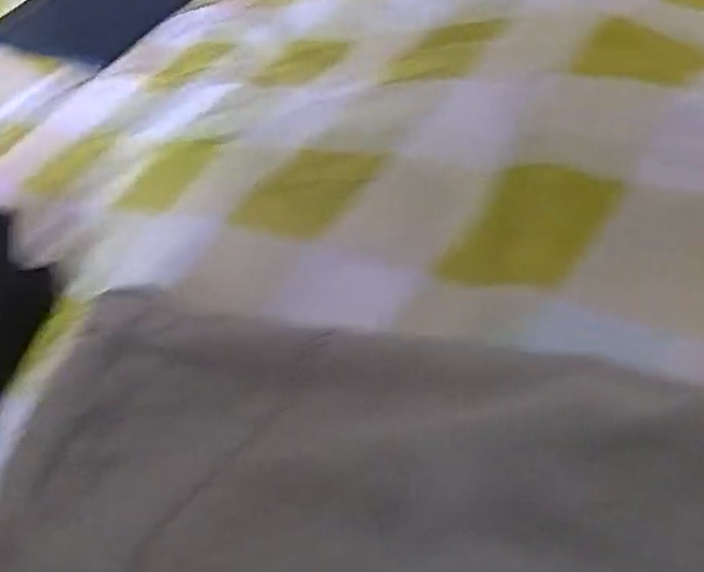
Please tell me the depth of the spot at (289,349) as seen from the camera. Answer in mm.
It's about 259 millimetres away.
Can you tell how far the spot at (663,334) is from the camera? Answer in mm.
Its depth is about 220 millimetres.
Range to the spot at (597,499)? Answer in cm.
About 18.2 centimetres.
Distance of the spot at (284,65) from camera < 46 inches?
yep
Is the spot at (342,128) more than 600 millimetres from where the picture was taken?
nope
